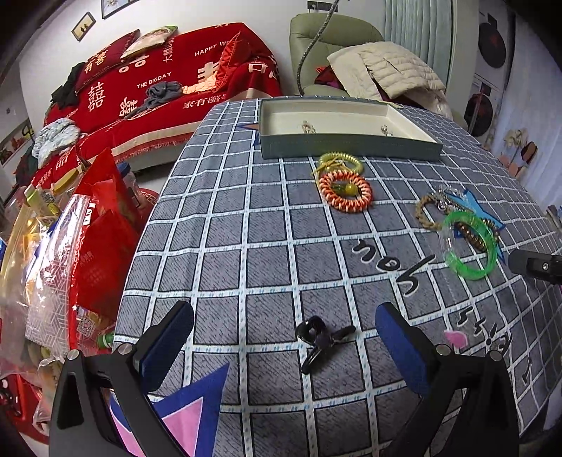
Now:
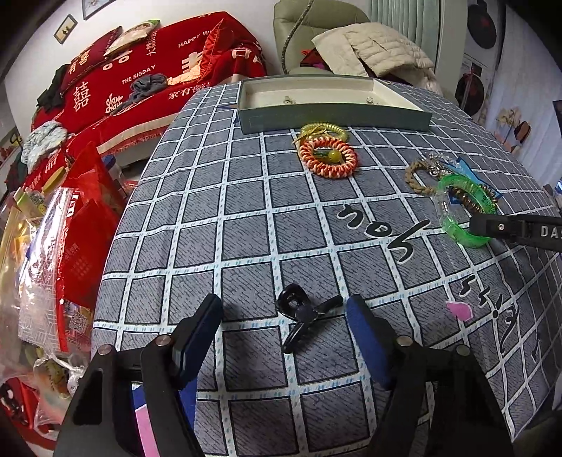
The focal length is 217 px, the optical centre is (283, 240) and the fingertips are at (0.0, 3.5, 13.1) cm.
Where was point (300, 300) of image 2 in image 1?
[319, 329]
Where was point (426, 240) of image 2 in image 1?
[430, 274]
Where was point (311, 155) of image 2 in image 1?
[329, 188]
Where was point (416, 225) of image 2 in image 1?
[422, 260]
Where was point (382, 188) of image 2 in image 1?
[393, 224]
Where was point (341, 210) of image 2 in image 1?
[356, 244]
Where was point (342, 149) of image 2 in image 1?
[359, 183]
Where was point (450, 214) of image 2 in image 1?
[453, 249]
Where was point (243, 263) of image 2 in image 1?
[267, 291]
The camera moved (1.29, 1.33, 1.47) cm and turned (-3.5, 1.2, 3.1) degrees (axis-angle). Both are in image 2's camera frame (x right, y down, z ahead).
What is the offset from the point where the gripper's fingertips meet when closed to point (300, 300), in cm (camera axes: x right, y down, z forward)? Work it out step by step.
In image 1: (319, 329)
Lens distortion: too large to triangulate
Depth ≈ 10.8 cm
Right of the camera = (x − centre x) × depth / focal length = (300 − 283) × 10.8 / 217 = 0.8 cm
Down from the camera = (y − centre y) × depth / focal length = (300 − 240) × 10.8 / 217 = 3.0 cm
Offset = (right, down, depth) − fingertips = (0.8, 3.0, 10.8) − (0.0, 3.5, 13.1) = (0.8, -0.5, -2.3) cm
If I closed now, would that point be between the fingertips? yes
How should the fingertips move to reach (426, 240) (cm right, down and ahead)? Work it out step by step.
In image 1: (430, 274)
Lens distortion: too large to triangulate
Depth ≈ 14.5 cm
Right of the camera ≈ 11.3 cm
Down from the camera ≈ 0.0 cm
Offset = (right, down, depth) − fingertips = (11.3, 0.0, 14.5) − (0.0, 3.5, 13.1) = (11.3, -3.5, 1.4) cm
If I closed now, would that point be between the fingertips? no
